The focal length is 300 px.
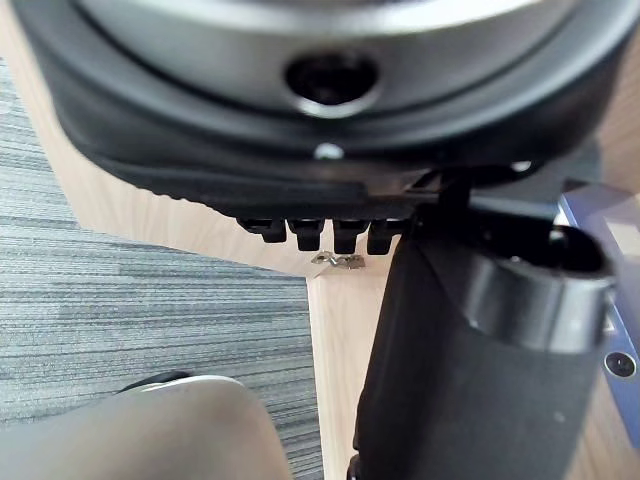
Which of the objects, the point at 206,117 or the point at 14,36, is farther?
the point at 14,36

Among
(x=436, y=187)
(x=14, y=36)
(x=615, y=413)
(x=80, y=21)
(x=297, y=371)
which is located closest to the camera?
(x=80, y=21)

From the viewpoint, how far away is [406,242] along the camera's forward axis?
0.204 feet

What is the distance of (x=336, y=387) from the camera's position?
587mm

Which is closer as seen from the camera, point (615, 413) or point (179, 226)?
point (615, 413)

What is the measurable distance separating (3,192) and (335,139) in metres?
0.69

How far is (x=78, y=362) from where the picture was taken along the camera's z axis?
45.7cm

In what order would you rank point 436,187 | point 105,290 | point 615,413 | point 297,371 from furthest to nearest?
point 297,371 → point 105,290 → point 615,413 → point 436,187

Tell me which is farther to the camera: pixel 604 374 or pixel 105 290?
pixel 105 290

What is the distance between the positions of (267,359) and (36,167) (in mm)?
531

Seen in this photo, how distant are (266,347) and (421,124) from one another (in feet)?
1.95

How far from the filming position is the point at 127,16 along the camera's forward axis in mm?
40

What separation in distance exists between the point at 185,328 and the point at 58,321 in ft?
0.59

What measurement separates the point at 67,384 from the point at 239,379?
9.93 inches

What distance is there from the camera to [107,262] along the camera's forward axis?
514 millimetres

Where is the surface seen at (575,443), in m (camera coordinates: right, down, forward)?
(0.038, 0.029, 0.046)

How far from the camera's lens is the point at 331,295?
63.2 cm

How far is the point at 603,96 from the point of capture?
4.4 cm

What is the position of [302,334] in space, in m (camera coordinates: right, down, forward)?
(-0.063, 0.163, 0.630)

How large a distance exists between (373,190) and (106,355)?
57.9cm

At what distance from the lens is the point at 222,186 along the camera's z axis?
0.06 meters

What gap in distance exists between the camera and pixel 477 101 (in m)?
0.04

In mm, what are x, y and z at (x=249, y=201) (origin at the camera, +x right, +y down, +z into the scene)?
(-19, -13, 67)
